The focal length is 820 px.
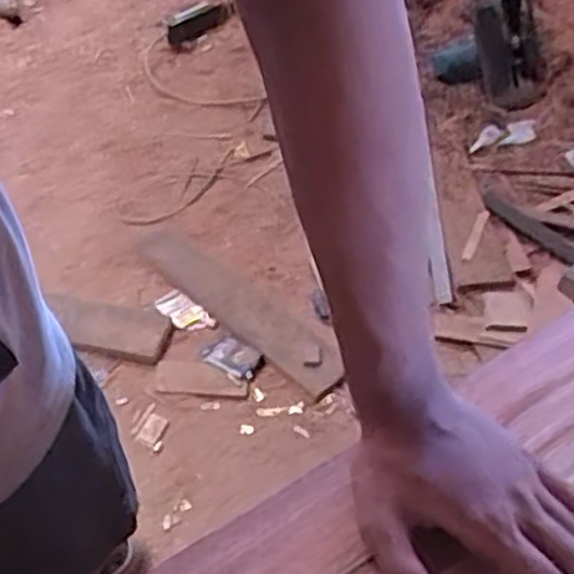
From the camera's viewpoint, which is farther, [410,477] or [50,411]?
[50,411]

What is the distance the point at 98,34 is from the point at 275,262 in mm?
1062

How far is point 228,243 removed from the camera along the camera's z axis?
182.4 cm

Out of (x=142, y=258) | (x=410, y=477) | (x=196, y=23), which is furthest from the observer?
(x=196, y=23)

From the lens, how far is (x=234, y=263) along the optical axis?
5.856ft

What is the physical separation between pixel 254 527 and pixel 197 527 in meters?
0.99

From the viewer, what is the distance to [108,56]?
2358mm

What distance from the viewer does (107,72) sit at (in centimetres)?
231.7

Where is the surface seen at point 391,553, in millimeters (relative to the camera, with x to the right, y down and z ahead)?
(53, 134, 408)

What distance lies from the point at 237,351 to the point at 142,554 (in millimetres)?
455

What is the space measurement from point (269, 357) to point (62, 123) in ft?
3.08

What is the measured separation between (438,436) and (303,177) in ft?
0.50

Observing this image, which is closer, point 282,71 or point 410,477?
point 282,71

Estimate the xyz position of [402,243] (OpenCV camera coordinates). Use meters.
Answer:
(0.055, -0.020, 0.410)

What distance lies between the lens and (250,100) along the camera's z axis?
7.302 ft

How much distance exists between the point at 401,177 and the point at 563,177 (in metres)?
1.65

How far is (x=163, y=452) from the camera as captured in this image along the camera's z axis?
4.793 feet

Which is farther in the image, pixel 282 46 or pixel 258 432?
pixel 258 432

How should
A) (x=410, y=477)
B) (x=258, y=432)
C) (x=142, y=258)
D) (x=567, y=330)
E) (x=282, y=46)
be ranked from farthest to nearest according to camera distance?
(x=142, y=258), (x=258, y=432), (x=567, y=330), (x=410, y=477), (x=282, y=46)

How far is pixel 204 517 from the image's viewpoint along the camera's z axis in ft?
4.54

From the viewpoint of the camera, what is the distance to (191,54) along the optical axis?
2389 mm

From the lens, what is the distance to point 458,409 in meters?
0.46

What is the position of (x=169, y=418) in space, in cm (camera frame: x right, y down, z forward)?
(-21.9, 24.7, 150.9)
